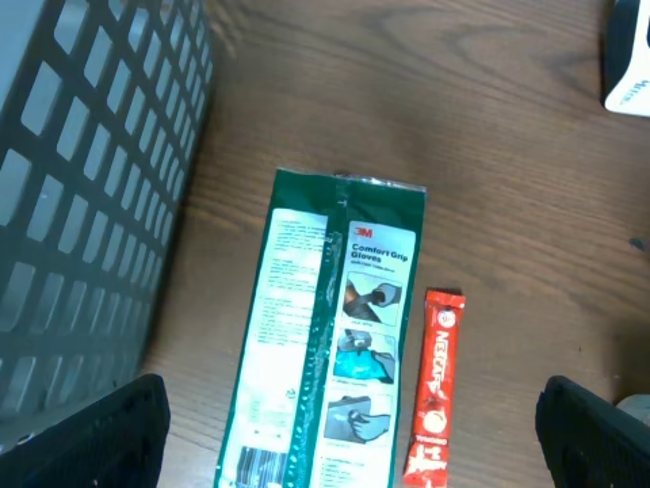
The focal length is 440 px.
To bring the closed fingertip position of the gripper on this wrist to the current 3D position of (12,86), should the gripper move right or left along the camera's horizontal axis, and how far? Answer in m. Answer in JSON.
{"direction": "left", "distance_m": 0.106}

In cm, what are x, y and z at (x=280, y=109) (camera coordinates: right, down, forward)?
(-4.2, -13.0, 42.8)

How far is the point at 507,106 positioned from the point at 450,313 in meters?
0.220

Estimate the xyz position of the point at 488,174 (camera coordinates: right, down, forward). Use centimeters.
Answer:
(15.6, -6.7, 41.2)

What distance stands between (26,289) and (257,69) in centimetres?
32.6

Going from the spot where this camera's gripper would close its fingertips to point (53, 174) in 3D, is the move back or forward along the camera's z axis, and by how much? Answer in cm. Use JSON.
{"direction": "forward", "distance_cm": 8.6}

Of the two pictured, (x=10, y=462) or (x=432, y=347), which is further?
(x=432, y=347)

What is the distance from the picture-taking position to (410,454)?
1.123 ft

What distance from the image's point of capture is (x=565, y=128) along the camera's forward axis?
1.393 feet

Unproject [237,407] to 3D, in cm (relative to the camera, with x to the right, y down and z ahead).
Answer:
(-6.9, 12.9, 35.1)

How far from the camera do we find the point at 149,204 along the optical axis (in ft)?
0.967

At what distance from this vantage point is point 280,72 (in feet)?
1.437

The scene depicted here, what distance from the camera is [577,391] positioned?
0.080m

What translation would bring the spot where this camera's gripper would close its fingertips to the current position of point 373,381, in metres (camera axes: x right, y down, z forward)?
(0.034, 0.077, 0.256)

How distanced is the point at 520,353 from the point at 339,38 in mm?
350

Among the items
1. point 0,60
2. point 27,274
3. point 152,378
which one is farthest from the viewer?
point 27,274

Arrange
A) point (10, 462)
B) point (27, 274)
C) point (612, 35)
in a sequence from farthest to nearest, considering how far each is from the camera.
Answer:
point (612, 35) → point (27, 274) → point (10, 462)

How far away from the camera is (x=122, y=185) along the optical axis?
0.809ft

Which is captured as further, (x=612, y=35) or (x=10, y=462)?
(x=612, y=35)

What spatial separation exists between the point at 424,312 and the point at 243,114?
0.823 ft

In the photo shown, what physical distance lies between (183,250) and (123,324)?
11.2 centimetres

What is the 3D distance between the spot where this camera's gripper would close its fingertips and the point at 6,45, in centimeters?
15.7

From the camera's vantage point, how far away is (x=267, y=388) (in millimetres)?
352

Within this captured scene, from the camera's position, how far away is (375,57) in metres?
0.443

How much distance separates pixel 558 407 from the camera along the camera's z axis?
8.4 centimetres

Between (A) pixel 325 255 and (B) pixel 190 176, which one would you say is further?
(B) pixel 190 176

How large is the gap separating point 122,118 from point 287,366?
0.218 m
